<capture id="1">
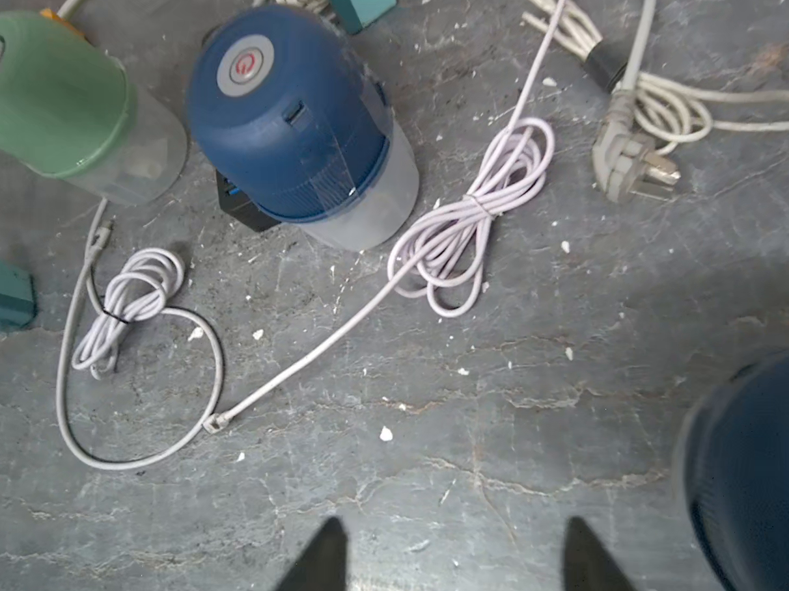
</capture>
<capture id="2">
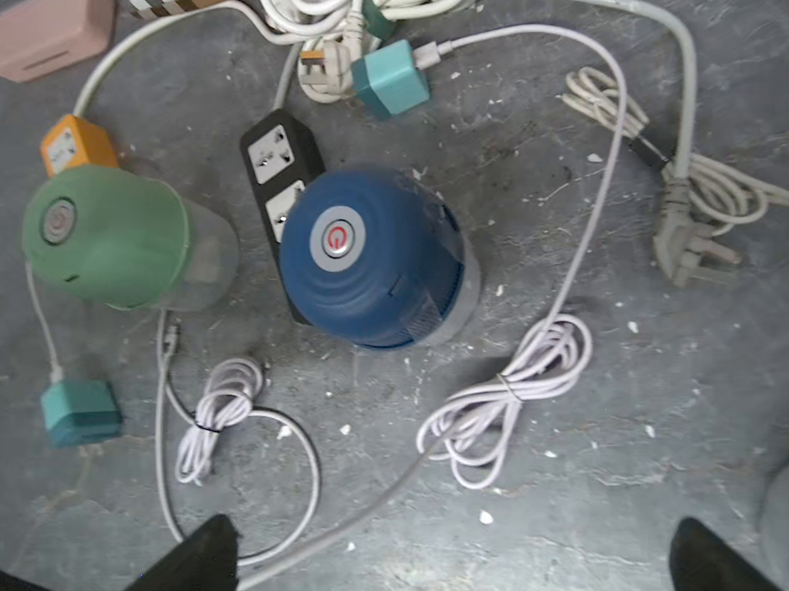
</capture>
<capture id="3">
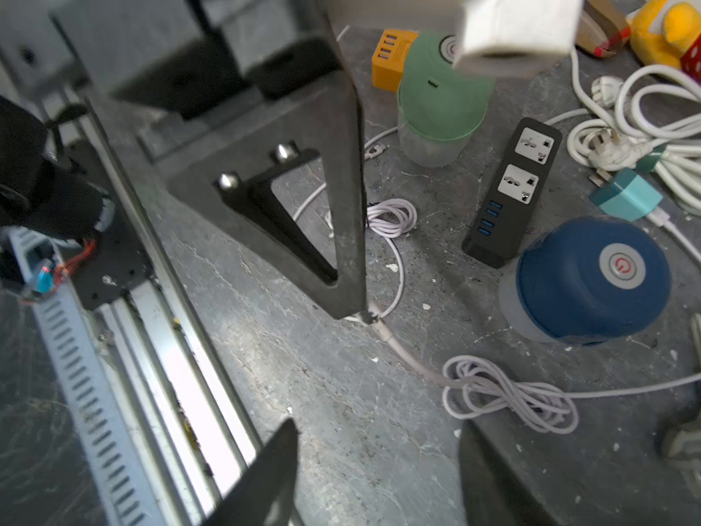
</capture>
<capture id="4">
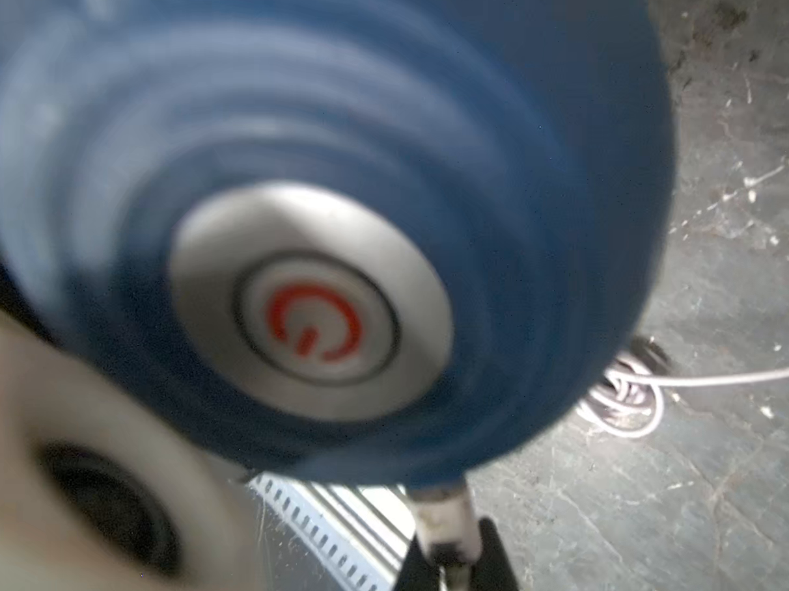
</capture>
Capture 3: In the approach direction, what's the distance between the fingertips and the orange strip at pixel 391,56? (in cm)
34.5 centimetres
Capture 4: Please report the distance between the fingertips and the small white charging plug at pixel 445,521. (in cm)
2.0 centimetres
